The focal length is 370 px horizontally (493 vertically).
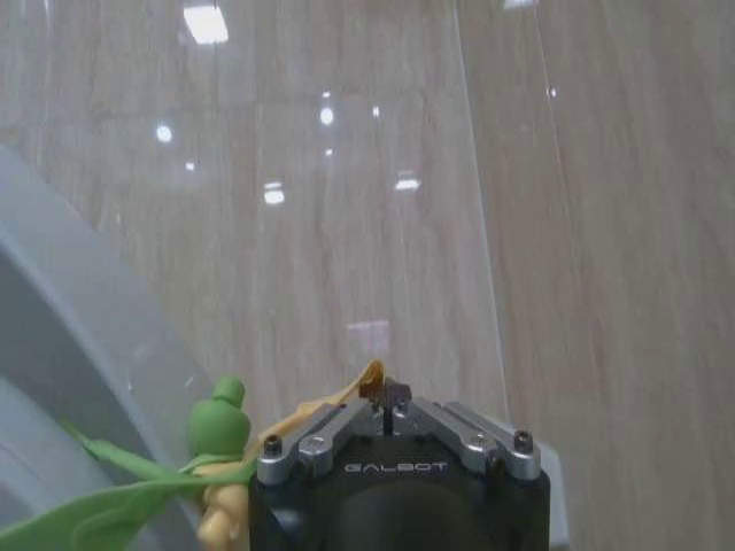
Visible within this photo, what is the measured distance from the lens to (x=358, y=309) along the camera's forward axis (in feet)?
2.301

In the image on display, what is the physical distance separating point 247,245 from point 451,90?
1.548 ft

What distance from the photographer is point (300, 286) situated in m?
0.704

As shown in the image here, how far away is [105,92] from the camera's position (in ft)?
2.465

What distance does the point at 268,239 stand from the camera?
0.712 metres

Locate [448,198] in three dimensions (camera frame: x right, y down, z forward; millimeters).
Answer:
(153, -118, 726)

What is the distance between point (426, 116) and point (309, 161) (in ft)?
0.806

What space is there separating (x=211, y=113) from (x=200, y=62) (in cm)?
9.3

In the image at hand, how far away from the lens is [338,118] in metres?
0.746

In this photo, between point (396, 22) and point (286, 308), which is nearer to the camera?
point (286, 308)

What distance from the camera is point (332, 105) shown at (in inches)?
29.49

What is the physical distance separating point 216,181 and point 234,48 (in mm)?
221

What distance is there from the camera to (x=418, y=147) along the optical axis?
738mm

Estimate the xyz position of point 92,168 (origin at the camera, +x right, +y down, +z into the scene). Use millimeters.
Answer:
(-556, -165, 732)

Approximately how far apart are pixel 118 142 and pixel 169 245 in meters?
0.197

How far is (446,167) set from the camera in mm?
734

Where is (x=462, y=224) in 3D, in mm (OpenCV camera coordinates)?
(179, -79, 721)

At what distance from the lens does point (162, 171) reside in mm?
730

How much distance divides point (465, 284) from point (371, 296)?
18.1 cm
